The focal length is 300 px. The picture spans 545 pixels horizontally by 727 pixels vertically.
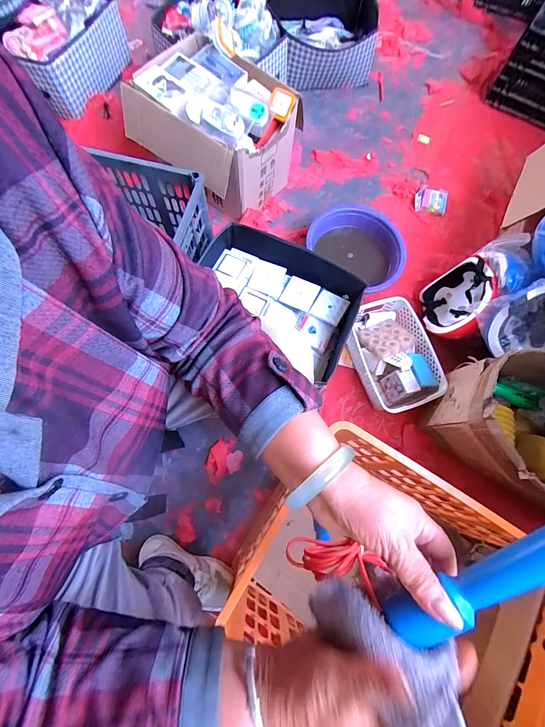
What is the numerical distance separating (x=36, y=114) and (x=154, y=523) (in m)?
0.79

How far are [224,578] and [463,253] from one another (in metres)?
1.19

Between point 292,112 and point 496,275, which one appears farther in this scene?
point 292,112

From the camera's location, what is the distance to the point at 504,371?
2.372 ft

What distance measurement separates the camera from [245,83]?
889mm

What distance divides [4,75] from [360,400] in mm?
840

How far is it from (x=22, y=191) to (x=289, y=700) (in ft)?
1.17

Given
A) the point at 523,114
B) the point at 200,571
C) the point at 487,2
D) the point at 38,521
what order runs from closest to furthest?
the point at 38,521 → the point at 200,571 → the point at 523,114 → the point at 487,2

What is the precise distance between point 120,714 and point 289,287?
82.0 cm

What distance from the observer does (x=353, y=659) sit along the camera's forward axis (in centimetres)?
21.3

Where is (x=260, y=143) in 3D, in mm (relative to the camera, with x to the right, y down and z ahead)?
(-33, -599, 829)

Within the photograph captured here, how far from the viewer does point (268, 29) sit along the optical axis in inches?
43.56

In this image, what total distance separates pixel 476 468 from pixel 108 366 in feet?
2.81

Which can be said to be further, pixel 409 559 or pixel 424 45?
pixel 424 45

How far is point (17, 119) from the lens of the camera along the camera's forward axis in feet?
0.51

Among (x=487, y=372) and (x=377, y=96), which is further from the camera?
(x=377, y=96)

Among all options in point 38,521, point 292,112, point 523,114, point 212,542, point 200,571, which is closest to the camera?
point 38,521

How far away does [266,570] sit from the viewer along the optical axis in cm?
71.0

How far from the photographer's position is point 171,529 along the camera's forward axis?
2.406 feet

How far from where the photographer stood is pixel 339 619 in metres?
0.23

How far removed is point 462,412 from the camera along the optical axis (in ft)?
2.18

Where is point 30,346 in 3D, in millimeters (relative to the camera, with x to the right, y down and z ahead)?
(-148, -10, 186)

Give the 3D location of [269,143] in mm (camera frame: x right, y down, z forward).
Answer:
(-9, -605, 839)
